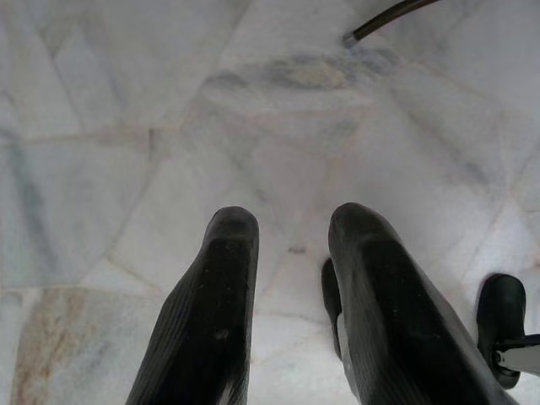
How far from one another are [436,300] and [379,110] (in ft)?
2.197

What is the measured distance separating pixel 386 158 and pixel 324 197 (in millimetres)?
143

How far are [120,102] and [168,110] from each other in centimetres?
12.1

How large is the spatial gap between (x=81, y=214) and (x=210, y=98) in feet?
1.195

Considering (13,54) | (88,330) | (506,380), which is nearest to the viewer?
(506,380)

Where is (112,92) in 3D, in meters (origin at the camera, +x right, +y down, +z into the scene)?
(-0.357, -0.243, 0.760)

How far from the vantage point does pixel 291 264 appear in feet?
2.180

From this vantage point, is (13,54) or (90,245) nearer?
(90,245)

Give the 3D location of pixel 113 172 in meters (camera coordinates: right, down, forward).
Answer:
(-0.333, -0.059, 0.712)

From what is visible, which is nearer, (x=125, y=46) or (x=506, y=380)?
(x=506, y=380)

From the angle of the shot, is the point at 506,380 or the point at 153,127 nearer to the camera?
the point at 506,380

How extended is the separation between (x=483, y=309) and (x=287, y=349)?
36.9 cm

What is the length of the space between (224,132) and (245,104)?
0.074 metres

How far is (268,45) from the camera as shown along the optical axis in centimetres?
71.3

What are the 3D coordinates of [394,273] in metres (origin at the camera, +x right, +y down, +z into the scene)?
(0.024, 0.014, 0.066)

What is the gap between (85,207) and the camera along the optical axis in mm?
710

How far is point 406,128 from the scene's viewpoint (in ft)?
2.190

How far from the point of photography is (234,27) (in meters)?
0.738

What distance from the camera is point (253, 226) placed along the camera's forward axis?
0.092m

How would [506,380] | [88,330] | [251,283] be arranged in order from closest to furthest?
[251,283]
[506,380]
[88,330]

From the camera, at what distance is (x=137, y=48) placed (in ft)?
2.558

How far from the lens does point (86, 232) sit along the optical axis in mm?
706

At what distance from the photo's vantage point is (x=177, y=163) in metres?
0.699
